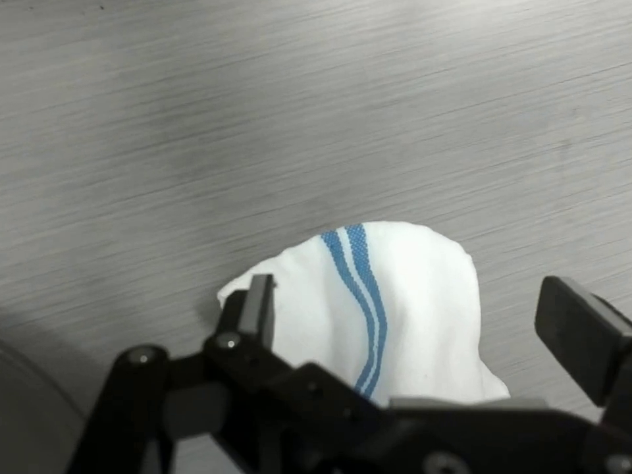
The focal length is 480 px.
How far into the scene is the surface at x=241, y=21, counting from the camera?
1) 27.4cm
2) 58.8cm
Answer:
1
I want to know how far the surface at x=564, y=91 is from the camera.
1) 10.4cm
2) 17.9cm
3) 30.9cm
Answer:
3
Tell me the distance from the viewpoint to the surface at x=406, y=92.
1) 11.2cm
2) 18.1cm
3) 29.4cm
4) 47.5cm
Answer:
3
Report the depth value at the surface at x=213, y=105.
1) 58.4cm
2) 27.7cm
Answer:
2
